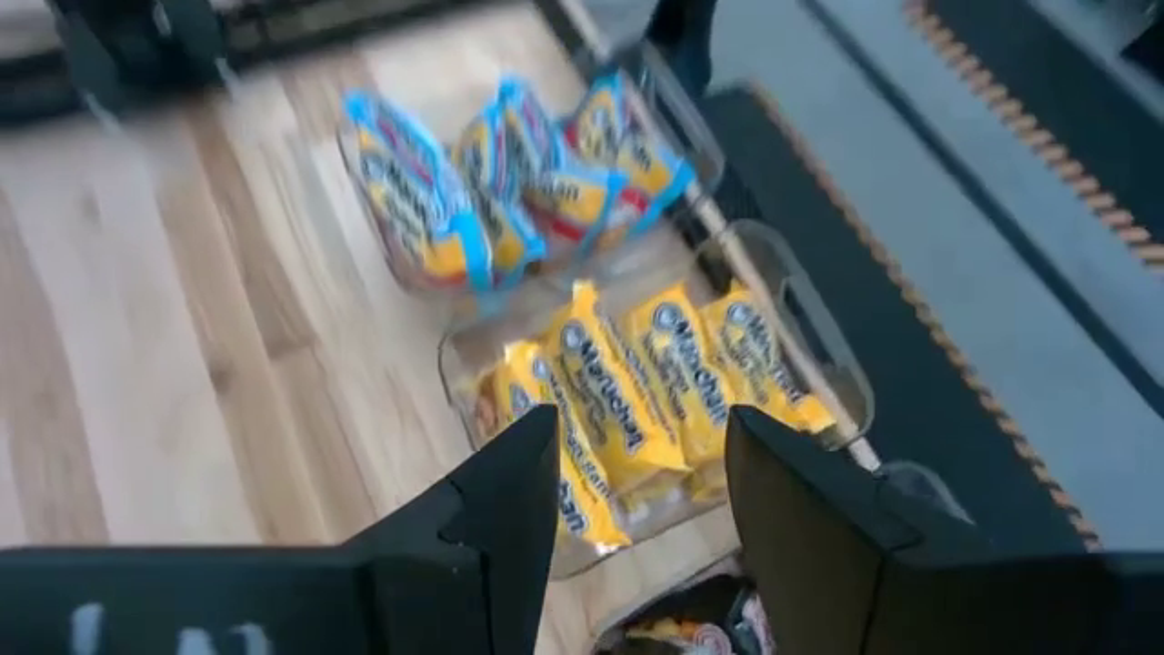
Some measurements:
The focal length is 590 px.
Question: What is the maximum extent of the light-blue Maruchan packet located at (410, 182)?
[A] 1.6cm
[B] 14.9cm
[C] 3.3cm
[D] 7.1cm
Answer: B

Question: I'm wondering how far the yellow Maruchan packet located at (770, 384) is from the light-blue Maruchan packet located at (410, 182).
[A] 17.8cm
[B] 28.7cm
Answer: B

